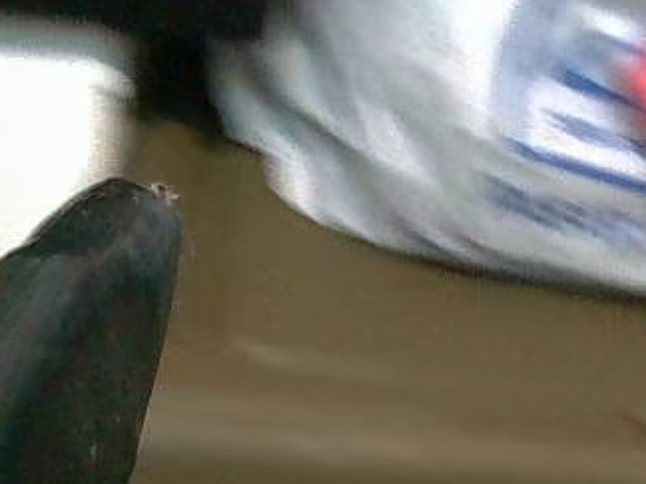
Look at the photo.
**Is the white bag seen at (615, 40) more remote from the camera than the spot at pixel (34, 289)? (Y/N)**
Y

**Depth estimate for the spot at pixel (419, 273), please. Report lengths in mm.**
Seen from the camera, the spot at pixel (419, 273) lies at a depth of 313 millimetres.

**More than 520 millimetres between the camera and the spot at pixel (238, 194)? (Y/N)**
N

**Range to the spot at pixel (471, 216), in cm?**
The distance between the lens and the spot at pixel (471, 216) is 31.8 centimetres.

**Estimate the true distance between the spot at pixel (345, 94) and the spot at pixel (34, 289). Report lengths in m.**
The direct distance between the spot at pixel (345, 94) and the spot at pixel (34, 289) works out to 0.245 metres.

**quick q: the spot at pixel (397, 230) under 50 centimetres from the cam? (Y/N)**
Y

